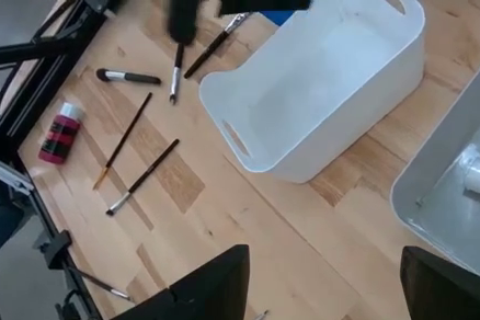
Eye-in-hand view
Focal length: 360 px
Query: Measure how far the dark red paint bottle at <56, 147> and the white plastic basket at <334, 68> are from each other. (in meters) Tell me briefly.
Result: Approximately 0.457 meters.
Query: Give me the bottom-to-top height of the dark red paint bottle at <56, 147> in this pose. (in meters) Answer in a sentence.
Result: It's 0.030 meters tall.
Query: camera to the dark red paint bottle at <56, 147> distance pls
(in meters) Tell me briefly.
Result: Roughly 0.559 meters from the viewpoint.
